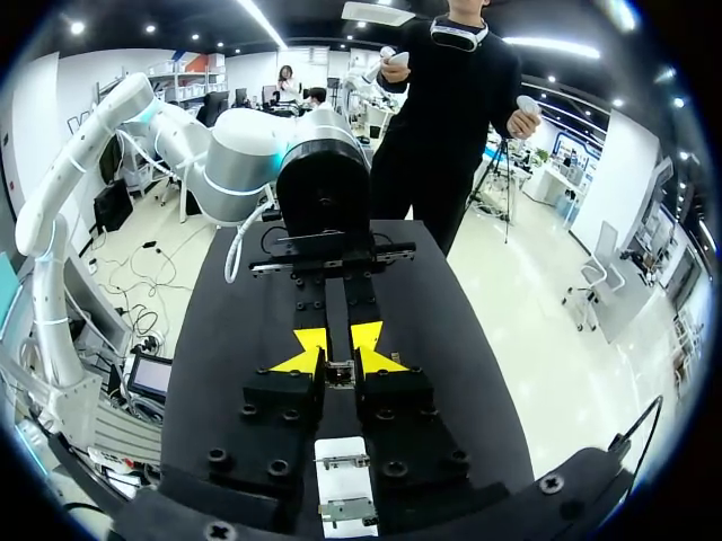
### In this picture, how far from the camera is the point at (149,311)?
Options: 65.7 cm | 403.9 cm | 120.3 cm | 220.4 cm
120.3 cm

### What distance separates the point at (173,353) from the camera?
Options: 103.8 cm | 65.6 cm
103.8 cm

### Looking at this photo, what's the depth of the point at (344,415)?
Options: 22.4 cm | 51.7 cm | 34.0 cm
34.0 cm

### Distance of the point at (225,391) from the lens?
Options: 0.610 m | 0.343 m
0.343 m

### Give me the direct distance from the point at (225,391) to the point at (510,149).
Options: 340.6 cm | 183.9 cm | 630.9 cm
340.6 cm

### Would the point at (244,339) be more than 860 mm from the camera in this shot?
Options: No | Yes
No

